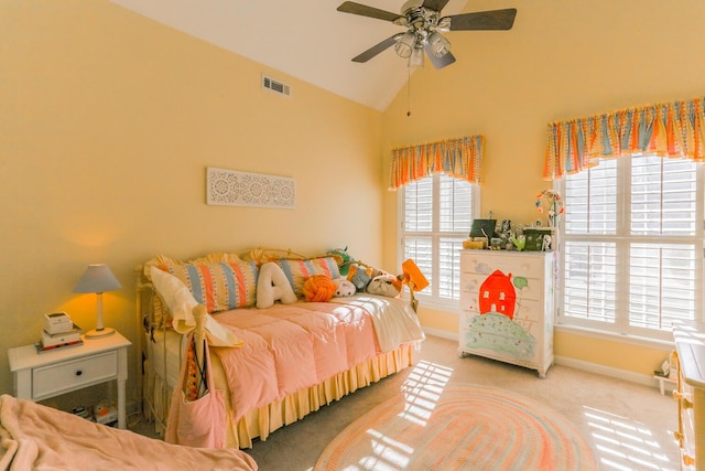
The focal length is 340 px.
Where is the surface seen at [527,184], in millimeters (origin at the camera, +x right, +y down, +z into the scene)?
(1767, -513, 3445)

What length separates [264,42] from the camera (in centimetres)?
312

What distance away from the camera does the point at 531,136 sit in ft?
11.2

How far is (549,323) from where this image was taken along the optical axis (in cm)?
315

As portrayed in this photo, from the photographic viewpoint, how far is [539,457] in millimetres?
1946

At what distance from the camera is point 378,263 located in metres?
4.64

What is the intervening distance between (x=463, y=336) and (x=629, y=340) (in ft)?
4.50

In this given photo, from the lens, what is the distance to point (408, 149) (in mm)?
4305

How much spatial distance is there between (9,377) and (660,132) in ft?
15.9

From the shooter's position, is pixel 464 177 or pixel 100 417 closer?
pixel 100 417

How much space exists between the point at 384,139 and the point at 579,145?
231 centimetres

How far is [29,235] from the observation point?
2.10 m

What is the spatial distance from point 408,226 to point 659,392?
279cm

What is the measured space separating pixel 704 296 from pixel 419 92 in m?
3.35

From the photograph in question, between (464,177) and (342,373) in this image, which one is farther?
(464,177)

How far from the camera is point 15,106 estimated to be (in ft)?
6.70

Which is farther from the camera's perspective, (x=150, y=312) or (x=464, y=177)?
(x=464, y=177)

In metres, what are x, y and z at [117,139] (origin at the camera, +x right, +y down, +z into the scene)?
(-1.68, -0.68, 2.43)

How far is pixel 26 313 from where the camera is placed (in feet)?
6.94

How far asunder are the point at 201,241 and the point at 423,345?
258 centimetres

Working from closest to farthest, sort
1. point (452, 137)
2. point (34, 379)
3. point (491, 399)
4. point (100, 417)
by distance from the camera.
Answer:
1. point (34, 379)
2. point (100, 417)
3. point (491, 399)
4. point (452, 137)

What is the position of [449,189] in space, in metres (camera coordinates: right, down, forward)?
(1.16, -0.55, 4.04)

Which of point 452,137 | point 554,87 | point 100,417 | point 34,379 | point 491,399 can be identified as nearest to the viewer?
point 34,379
